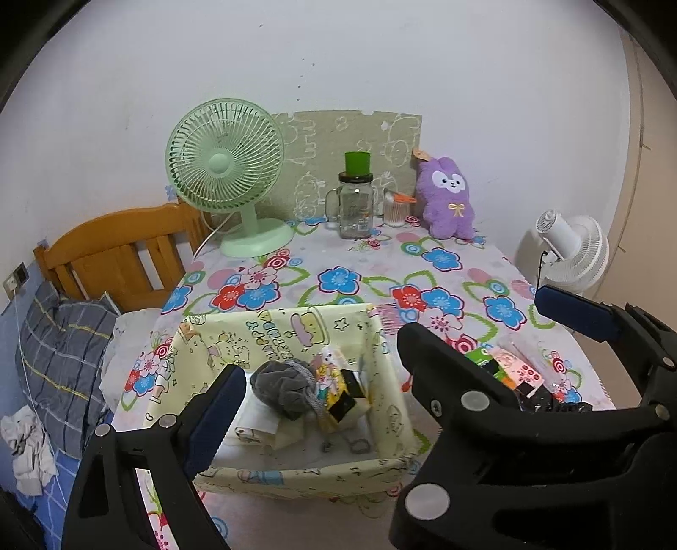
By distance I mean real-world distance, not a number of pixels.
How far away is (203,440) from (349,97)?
66.4cm

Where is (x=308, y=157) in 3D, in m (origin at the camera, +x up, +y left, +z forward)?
(0.340, 0.080, 0.571)

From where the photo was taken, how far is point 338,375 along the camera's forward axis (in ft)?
0.76

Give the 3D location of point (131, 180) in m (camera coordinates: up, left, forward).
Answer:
(0.329, 0.600, 0.509)

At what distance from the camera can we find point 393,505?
0.576 feet

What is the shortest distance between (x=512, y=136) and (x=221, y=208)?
79.5 cm

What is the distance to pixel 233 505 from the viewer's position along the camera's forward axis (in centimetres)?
16.9

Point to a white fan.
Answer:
(571, 250)

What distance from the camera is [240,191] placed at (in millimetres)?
401

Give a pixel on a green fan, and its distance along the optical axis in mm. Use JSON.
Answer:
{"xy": [224, 169], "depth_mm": 358}

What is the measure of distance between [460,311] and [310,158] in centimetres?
48.7

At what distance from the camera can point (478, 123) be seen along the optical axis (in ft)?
1.71

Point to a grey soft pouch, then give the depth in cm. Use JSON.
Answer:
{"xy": [284, 385], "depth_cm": 20.1}

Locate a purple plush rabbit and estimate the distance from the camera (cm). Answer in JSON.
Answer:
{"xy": [449, 199], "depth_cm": 53.7}

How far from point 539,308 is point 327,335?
0.19 metres

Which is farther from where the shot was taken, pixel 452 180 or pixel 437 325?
pixel 452 180

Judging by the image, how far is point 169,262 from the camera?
65.9 centimetres

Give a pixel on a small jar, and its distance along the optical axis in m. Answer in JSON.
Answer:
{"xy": [394, 212], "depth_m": 0.598}

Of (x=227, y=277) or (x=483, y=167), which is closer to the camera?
(x=227, y=277)

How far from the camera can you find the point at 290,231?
580 millimetres

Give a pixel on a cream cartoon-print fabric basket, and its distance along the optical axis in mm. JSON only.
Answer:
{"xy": [271, 334], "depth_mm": 247}

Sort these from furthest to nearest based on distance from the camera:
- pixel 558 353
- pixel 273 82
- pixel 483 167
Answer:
pixel 483 167 → pixel 273 82 → pixel 558 353

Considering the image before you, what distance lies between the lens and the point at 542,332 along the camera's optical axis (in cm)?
32.7
